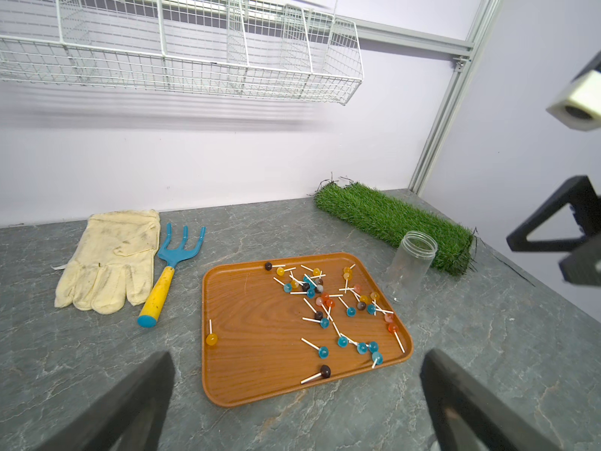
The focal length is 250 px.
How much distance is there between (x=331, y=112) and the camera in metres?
0.662

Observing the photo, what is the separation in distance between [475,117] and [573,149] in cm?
23.7

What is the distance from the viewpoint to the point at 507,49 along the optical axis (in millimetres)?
652

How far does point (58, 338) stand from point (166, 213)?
29.7 centimetres

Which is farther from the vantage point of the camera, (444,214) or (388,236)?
(444,214)

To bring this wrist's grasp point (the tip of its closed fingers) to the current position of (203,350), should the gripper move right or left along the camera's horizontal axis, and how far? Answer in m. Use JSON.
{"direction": "left", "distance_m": 0.126}

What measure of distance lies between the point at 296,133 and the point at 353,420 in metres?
0.564

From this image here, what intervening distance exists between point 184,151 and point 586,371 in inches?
32.36

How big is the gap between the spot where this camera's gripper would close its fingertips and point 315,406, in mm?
269

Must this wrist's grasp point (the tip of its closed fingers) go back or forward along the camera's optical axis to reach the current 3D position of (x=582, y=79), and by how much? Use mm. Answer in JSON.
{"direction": "forward", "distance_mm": 80}

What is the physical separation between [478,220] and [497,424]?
2.709 ft

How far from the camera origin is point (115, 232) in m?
0.486

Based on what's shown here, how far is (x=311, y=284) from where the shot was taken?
458 millimetres

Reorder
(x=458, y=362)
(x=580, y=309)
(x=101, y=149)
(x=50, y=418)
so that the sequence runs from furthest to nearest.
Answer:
(x=580, y=309) > (x=101, y=149) > (x=458, y=362) > (x=50, y=418)

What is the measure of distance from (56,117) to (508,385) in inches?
33.63

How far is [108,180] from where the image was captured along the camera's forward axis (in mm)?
532

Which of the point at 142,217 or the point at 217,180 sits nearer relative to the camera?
the point at 142,217

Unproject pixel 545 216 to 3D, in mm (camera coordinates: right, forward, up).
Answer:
(217, 233, 8)

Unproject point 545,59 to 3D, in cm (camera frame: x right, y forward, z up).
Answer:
(55.3, 58.8, 35.1)

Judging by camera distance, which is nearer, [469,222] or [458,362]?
[458,362]

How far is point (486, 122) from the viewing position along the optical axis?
0.708 meters

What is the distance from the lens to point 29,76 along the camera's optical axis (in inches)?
12.78

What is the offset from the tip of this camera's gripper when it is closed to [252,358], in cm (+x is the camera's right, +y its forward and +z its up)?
(-6.2, 24.7, -11.9)

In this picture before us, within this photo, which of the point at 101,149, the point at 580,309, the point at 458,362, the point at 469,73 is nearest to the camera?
the point at 458,362

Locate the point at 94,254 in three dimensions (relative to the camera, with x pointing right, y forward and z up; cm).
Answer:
(-36.3, 43.2, -4.8)

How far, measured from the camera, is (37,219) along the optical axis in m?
0.513

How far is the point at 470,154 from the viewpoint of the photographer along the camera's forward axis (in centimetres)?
75.3
